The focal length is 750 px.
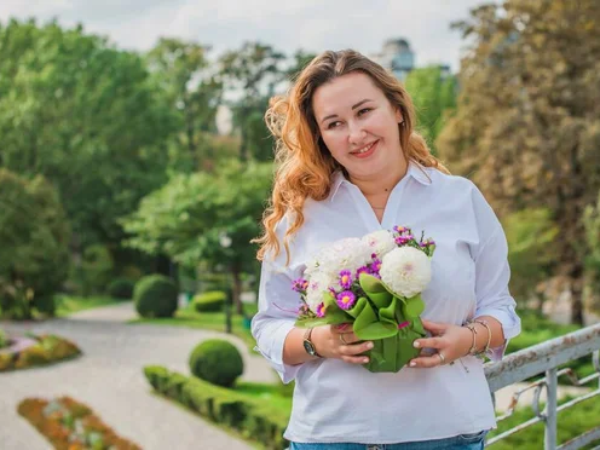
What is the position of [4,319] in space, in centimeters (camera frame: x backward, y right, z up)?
(-2201, -869, -279)

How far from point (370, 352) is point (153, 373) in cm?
1258

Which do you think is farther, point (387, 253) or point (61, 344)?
point (61, 344)

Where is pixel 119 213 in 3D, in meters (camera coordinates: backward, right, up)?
(-30.10, -7.25, 0.46)

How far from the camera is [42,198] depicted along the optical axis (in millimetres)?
21703

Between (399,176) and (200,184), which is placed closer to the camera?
(399,176)

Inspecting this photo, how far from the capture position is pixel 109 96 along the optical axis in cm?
2967

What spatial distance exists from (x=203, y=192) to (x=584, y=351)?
2024cm

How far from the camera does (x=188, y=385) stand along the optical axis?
12.8 metres

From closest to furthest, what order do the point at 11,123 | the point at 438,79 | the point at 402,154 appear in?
the point at 402,154, the point at 11,123, the point at 438,79

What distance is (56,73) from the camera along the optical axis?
28166 mm

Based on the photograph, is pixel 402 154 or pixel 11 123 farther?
pixel 11 123

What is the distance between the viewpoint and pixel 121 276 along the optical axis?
105ft

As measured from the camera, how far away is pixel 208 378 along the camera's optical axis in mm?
13917

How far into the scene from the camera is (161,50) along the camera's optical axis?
119ft

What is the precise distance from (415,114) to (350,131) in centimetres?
30

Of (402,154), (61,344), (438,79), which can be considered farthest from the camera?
(438,79)

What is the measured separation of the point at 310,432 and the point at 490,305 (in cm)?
60

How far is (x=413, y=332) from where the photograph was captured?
1.82 metres

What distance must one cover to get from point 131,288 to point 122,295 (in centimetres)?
44

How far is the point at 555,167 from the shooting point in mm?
18551

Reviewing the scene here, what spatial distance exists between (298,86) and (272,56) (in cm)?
3414

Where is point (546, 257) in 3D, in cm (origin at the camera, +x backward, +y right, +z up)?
(-1838, 598, -78)
